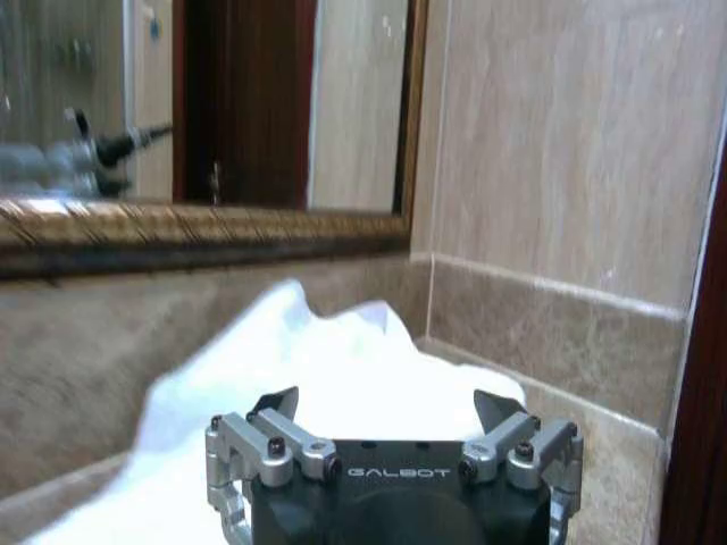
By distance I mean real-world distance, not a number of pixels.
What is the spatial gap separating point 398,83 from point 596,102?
0.34m

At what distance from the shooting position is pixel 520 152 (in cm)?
57.1

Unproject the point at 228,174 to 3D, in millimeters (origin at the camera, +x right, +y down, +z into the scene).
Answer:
(-479, -255, 1263)

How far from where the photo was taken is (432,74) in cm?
64.3

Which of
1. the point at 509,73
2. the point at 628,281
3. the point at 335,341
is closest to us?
the point at 335,341

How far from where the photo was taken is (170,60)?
4.267 ft

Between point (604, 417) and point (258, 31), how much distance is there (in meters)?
1.14

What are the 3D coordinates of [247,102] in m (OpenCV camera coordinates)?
(-0.386, -0.405, 1.168)

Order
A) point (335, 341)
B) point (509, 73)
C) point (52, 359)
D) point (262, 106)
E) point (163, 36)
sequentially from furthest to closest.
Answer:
point (163, 36) > point (262, 106) > point (509, 73) > point (335, 341) > point (52, 359)

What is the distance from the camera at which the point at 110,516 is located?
225 millimetres

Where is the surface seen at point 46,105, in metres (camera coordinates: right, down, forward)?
(-1.539, -0.601, 1.757)

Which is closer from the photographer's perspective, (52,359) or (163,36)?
(52,359)

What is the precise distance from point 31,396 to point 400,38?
666mm

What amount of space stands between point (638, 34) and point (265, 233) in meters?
0.50

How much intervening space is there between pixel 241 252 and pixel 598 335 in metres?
0.46

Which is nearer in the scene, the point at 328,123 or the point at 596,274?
the point at 596,274

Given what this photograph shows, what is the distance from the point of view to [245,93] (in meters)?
1.17

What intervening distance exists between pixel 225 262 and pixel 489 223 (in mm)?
414

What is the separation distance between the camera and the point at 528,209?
1.847ft

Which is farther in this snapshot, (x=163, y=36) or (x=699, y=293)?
(x=163, y=36)

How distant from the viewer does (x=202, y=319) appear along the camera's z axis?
14.02 inches

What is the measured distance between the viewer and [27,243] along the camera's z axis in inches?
10.01

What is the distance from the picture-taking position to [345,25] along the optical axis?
0.78 meters
